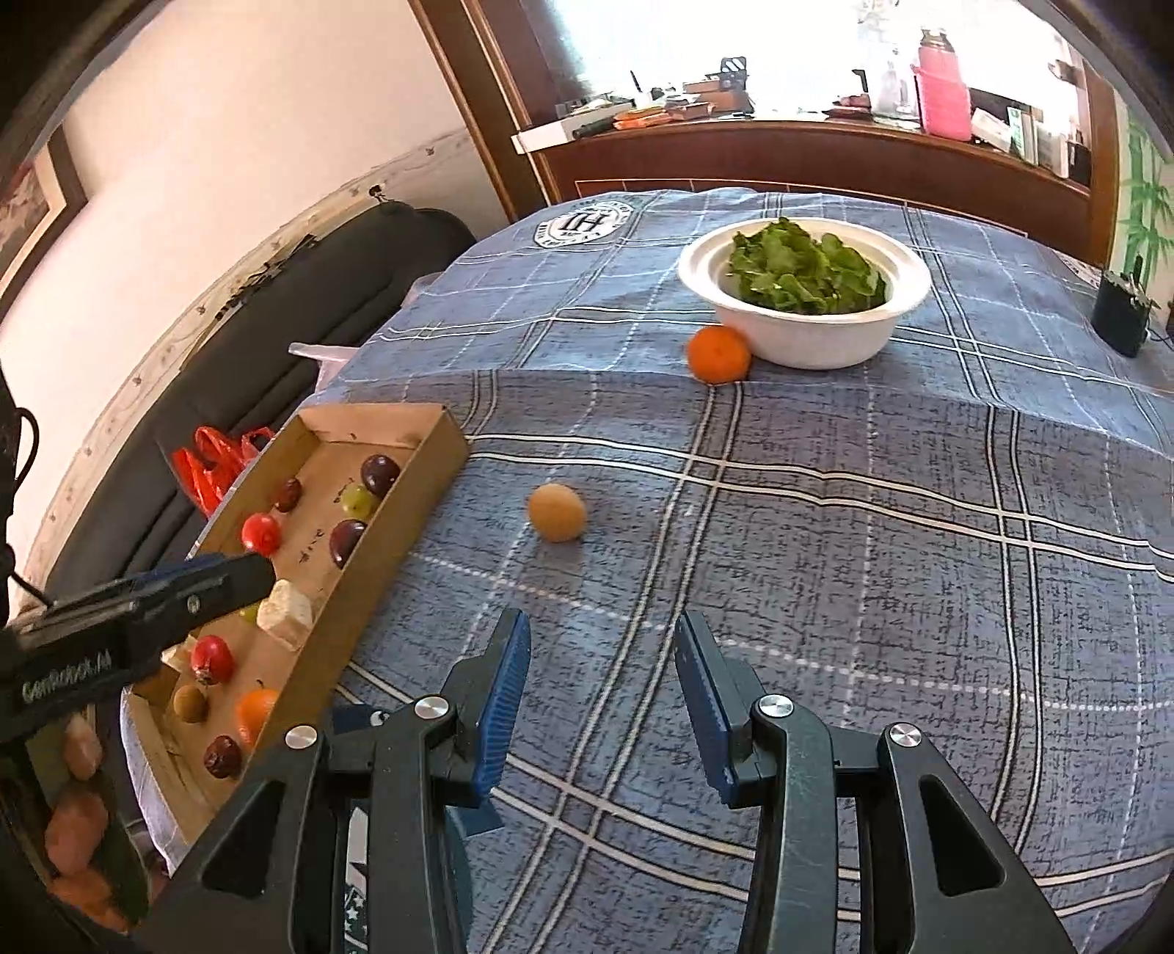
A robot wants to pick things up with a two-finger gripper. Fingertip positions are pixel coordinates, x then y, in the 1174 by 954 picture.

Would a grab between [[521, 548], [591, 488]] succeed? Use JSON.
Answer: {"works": true}

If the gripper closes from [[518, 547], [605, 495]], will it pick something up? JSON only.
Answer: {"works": true}

